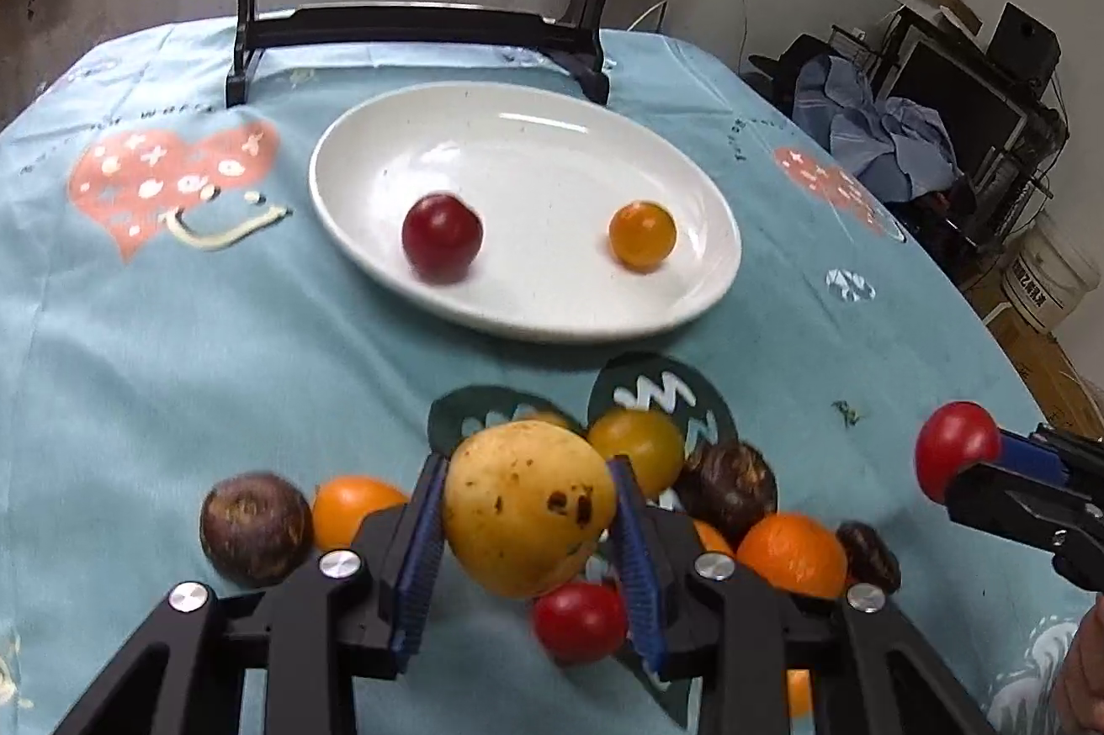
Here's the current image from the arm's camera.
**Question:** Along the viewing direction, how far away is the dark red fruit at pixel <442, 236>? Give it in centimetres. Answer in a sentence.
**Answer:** The dark red fruit at pixel <442, 236> appears at a camera distance of 22.9 cm.

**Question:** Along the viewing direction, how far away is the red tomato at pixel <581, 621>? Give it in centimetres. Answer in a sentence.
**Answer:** The red tomato at pixel <581, 621> appears at a camera distance of 14.5 cm.

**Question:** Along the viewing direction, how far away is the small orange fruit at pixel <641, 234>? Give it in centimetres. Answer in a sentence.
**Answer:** The small orange fruit at pixel <641, 234> appears at a camera distance of 27.3 cm.

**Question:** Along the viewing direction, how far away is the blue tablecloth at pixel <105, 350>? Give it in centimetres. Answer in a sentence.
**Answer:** The blue tablecloth at pixel <105, 350> appears at a camera distance of 18.2 cm.

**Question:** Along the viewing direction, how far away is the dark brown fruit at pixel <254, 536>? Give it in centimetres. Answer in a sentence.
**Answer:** The dark brown fruit at pixel <254, 536> appears at a camera distance of 14.1 cm.

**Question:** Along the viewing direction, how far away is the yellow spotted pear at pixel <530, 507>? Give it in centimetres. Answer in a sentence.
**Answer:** The yellow spotted pear at pixel <530, 507> appears at a camera distance of 9.6 cm.

